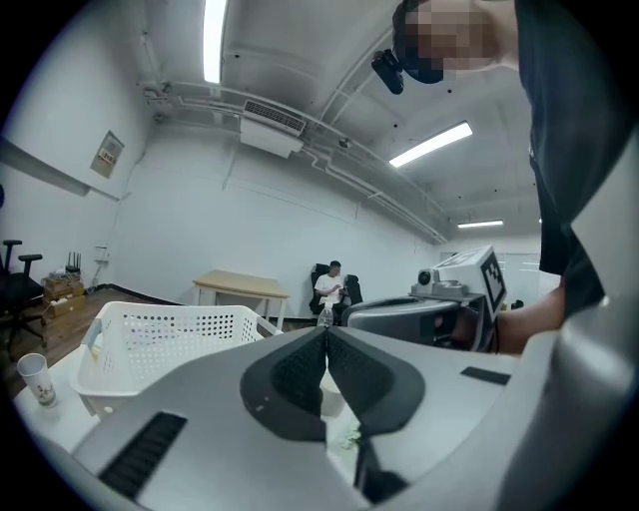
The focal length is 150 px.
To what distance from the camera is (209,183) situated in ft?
6.50

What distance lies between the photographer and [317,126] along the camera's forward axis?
6.849 feet

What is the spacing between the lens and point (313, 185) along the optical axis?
276.9 cm

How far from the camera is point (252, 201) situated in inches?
90.88

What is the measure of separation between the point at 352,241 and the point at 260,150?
2565mm

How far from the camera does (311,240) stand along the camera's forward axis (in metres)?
2.79

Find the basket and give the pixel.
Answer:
(161,339)

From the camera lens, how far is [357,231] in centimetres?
324.9

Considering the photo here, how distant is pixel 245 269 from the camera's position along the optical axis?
2307mm

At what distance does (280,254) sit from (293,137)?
188.0 cm

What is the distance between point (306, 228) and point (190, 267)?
207.2cm

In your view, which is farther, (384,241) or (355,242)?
(384,241)

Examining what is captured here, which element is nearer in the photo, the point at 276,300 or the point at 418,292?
the point at 418,292

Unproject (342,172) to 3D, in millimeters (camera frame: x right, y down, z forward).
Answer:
(362, -1414, 2383)

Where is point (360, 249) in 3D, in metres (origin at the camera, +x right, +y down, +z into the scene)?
(0.873, -0.121, 3.296)

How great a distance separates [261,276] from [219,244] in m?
0.87

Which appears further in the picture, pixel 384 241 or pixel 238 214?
pixel 384 241

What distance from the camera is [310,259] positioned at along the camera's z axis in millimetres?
2786
